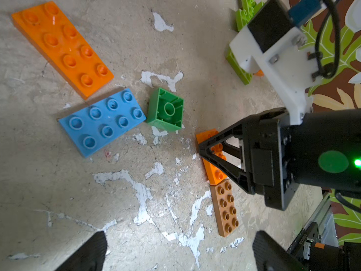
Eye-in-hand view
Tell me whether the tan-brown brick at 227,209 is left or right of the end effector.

Right

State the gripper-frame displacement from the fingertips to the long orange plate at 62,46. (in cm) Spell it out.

Left nine centimetres, up nine centimetres and forward eight centimetres

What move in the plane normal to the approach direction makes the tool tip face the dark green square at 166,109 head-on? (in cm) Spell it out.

Left two centimetres and up four centimetres

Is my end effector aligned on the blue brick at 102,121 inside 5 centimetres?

No

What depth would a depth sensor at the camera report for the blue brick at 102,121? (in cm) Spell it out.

Fourteen centimetres

